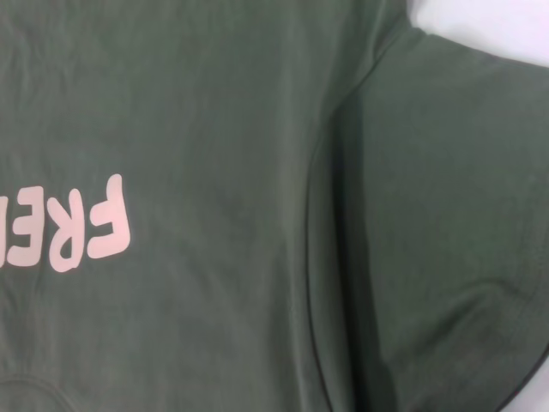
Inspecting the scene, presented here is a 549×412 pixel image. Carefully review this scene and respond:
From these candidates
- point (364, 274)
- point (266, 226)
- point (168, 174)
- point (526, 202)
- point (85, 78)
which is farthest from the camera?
point (85, 78)

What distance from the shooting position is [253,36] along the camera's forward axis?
280 millimetres

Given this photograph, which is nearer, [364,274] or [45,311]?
[364,274]

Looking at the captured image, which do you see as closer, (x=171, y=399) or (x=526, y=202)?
(x=526, y=202)

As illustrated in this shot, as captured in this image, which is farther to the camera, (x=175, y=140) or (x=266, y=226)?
(x=175, y=140)

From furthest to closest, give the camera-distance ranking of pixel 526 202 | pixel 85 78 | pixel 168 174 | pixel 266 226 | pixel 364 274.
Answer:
pixel 85 78
pixel 168 174
pixel 266 226
pixel 364 274
pixel 526 202

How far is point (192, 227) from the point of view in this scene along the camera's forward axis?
0.903 feet

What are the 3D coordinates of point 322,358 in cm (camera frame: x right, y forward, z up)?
(1.8, 22.3, -6.4)

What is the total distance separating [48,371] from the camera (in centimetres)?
31.1

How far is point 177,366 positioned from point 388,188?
5.41 inches

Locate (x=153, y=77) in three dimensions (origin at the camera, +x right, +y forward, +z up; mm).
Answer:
(-76, 315, 79)

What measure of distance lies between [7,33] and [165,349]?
0.979 feet

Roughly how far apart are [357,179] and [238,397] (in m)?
0.114

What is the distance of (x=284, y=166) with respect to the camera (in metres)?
0.252

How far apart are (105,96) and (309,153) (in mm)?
159

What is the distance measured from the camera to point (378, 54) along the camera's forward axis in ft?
0.783

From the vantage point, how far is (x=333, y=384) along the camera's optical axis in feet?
0.716

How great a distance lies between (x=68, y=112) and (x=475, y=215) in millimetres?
271

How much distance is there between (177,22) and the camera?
31.3cm

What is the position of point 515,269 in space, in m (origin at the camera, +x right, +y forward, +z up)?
(0.087, 0.194, -0.022)

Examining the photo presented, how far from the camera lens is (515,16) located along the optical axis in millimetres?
213

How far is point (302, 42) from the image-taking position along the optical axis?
0.261 meters

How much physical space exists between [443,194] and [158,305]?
0.157m
